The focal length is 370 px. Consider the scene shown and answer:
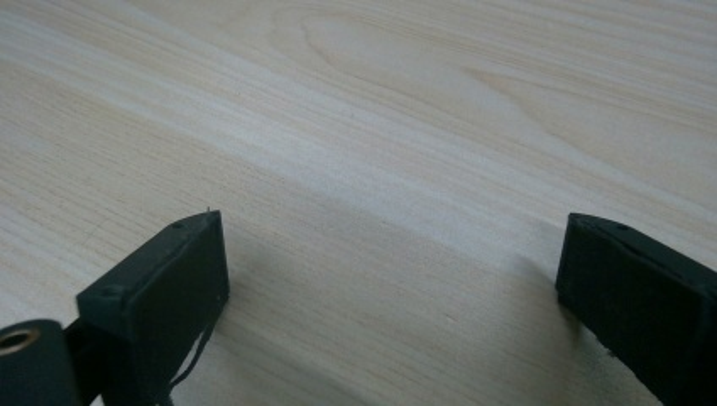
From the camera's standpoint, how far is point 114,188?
11.5 centimetres

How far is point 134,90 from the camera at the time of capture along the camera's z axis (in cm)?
13.5

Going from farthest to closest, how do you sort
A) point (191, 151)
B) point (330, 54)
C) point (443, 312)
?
point (330, 54) > point (191, 151) > point (443, 312)

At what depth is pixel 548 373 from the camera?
9.1 centimetres

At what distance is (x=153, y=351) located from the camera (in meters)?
0.059

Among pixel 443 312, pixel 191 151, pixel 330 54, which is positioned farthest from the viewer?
pixel 330 54

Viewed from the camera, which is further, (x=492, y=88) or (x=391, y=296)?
(x=492, y=88)

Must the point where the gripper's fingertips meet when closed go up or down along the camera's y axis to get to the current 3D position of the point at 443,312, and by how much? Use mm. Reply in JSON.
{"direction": "down", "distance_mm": 23}

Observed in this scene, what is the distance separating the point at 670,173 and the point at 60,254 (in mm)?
189

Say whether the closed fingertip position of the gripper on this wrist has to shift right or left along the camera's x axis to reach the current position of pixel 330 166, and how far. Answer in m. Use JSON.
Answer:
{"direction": "left", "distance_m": 0.018}

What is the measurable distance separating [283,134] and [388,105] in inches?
1.51

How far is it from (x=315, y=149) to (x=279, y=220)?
2.8cm

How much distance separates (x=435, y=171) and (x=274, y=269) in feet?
0.190

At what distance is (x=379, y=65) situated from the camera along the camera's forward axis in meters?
0.140

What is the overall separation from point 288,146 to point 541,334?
0.093 metres

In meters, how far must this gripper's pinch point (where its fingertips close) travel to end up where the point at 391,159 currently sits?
0.022

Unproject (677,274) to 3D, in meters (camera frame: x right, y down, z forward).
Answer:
(0.052, 0.012, 0.059)

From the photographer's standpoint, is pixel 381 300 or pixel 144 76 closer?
pixel 381 300

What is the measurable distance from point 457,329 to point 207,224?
0.067 meters

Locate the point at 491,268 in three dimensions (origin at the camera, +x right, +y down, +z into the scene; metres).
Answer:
(0.037, 0.018, 0.103)

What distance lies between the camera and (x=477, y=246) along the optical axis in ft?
0.349

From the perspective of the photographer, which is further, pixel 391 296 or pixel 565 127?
pixel 565 127

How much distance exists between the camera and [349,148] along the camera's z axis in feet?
0.402

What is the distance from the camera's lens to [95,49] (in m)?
0.145

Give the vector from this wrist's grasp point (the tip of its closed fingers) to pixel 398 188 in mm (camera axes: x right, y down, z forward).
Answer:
(4, -11, 3)

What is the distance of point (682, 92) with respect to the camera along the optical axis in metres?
0.133

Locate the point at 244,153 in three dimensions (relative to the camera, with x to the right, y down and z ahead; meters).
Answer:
(-0.038, -0.016, 0.122)
